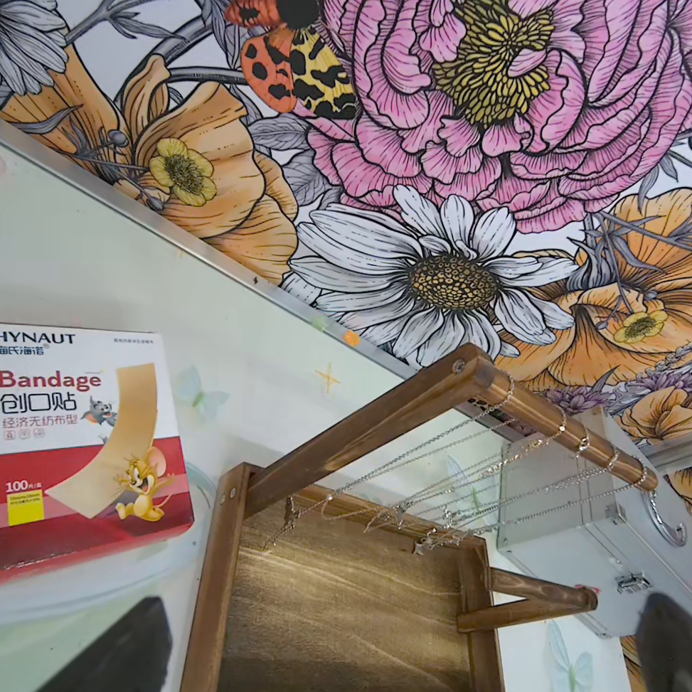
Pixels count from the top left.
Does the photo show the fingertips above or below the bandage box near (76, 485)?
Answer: Below.
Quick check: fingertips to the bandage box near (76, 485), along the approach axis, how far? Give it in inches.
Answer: 6 inches.
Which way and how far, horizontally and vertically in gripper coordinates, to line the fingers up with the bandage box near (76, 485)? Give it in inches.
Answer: Left by 7 inches / down by 4 inches.
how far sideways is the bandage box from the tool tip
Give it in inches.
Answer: Left by 7 inches.
